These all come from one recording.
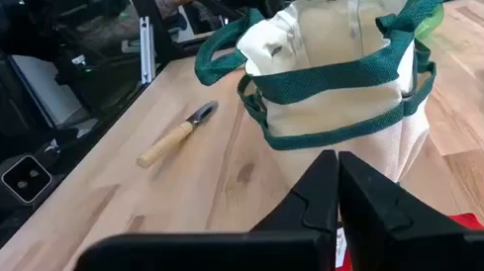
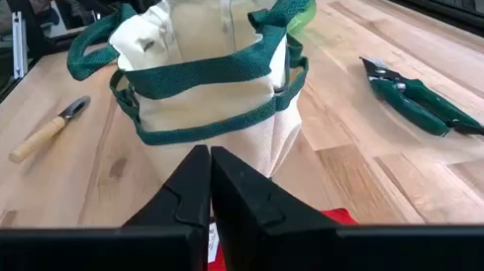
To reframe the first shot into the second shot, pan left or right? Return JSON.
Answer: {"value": "right"}
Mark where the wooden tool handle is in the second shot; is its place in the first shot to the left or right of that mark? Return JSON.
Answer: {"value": "right"}
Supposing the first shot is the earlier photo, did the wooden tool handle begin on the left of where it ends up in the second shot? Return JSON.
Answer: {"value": "no"}
